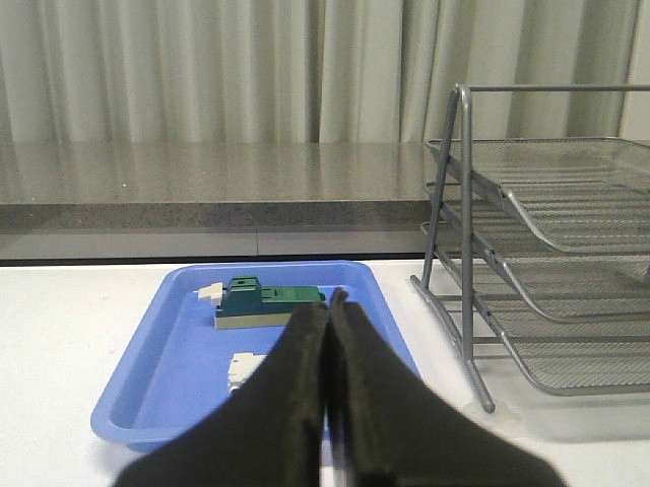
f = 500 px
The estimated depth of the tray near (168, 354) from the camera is 19.9 in.
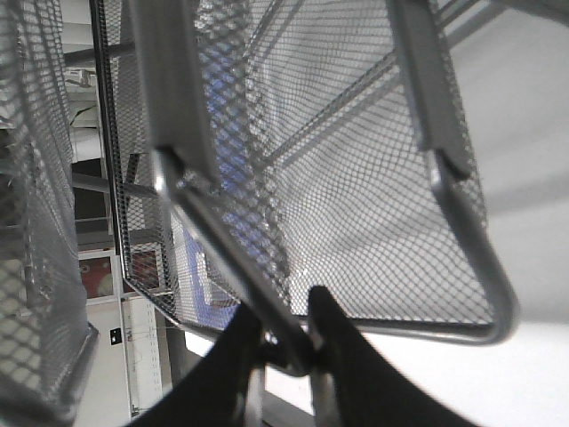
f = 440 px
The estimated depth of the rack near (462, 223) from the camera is 4.1 in.
